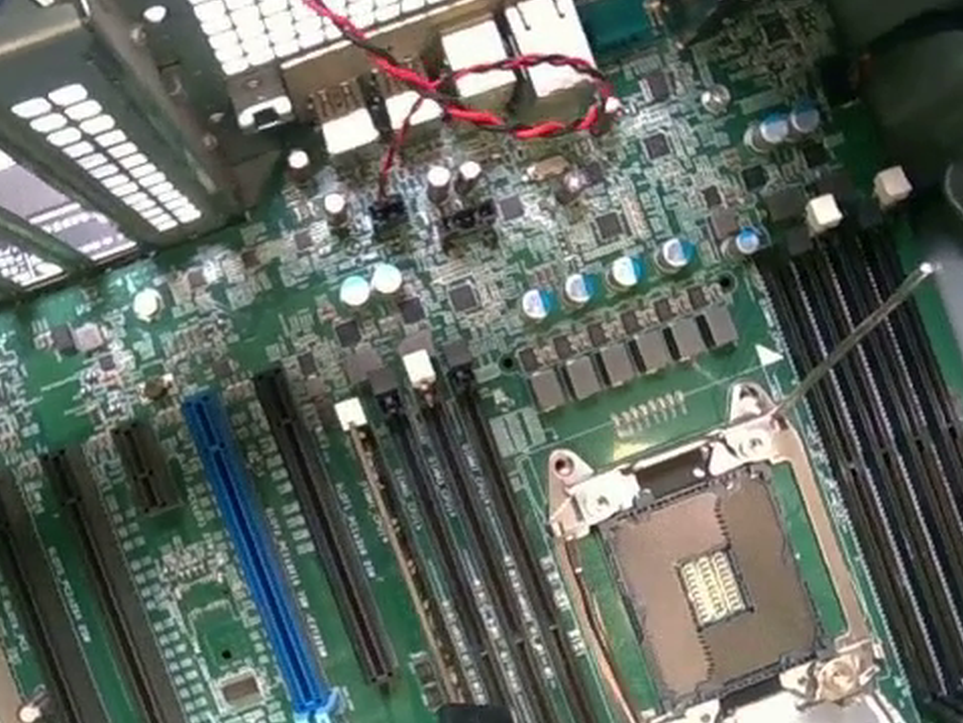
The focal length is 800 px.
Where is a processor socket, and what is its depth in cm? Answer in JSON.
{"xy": [723, 602], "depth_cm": 22.7}
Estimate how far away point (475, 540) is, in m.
0.22
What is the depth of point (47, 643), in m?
0.22
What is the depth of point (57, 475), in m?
0.21
